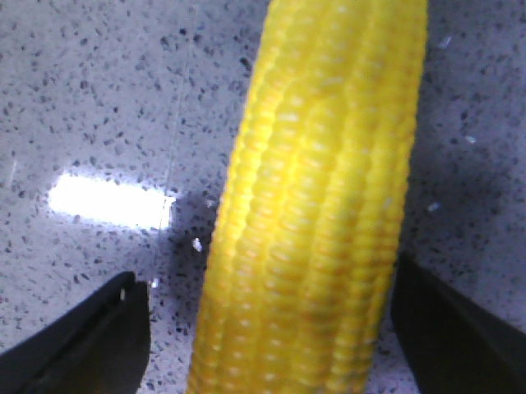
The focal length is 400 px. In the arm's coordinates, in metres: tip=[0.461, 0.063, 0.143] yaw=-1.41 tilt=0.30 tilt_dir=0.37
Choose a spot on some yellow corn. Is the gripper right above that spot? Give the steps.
Yellow corn: at (302, 258)
Spot straight below the gripper: (270, 298)
Offset right in the picture ≈ 0.009 m
Offset up in the picture ≈ 0.017 m
Picture right, in the arm's axes = (cos(yaw), sin(yaw)) = (cos(-1.41), sin(-1.41)) = (0.160, -0.987)
Picture up, in the arm's axes = (-sin(yaw), cos(yaw)) = (0.987, 0.160)
Move = offset right * picture right + offset up * picture up = 0.009 * (0.160, -0.987) + 0.017 * (0.987, 0.160) = (0.018, -0.006) m
Target = tip + move = (0.461, 0.063) + (0.018, -0.006) = (0.479, 0.057) m
Distance to move = sqrt(0.018^2 + (-0.006)^2) = 0.019 m
Lined up (within 0.02 m)? 0.019 < 0.02, so yes
